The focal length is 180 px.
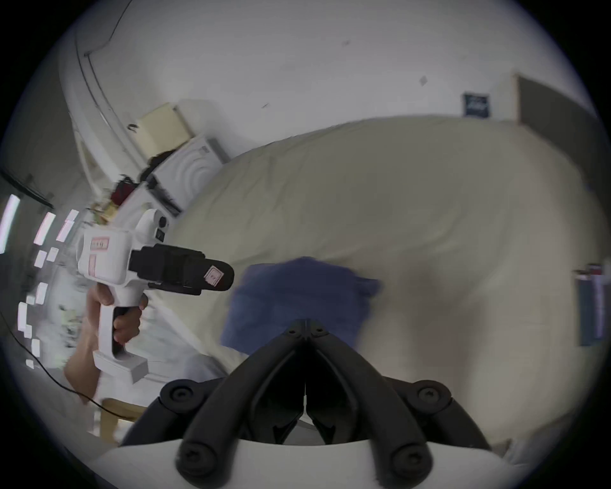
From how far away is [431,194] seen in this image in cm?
29.7

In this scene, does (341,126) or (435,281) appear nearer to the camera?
(435,281)

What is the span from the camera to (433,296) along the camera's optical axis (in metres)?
0.196

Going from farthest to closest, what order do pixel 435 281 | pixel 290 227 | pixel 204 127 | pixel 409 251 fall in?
pixel 204 127 → pixel 290 227 → pixel 409 251 → pixel 435 281

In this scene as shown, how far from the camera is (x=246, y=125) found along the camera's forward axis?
3.934 ft

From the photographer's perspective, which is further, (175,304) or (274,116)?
(274,116)

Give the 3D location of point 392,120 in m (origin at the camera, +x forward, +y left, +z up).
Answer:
(0.646, -0.403, 0.577)

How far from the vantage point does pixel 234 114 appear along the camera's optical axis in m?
1.131

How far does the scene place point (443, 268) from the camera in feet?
0.685

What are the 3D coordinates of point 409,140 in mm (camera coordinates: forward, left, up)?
(463, -340, 342)

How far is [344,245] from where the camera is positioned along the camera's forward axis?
31.4 centimetres

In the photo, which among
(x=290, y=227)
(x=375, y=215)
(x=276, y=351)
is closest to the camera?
(x=276, y=351)

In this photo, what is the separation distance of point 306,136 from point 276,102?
0.405 meters

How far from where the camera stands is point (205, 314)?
0.375 m

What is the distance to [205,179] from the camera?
117.5 cm

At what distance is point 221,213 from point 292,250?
47.6cm

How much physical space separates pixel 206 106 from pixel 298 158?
1.268 m

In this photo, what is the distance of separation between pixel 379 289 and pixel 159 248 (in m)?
0.283

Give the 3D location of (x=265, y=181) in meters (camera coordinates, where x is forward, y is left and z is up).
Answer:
(0.669, 0.156, 0.247)

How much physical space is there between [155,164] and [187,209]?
0.567m

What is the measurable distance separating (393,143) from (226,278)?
0.602 metres

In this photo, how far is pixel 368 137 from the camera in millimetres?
583

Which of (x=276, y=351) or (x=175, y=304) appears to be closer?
(x=276, y=351)
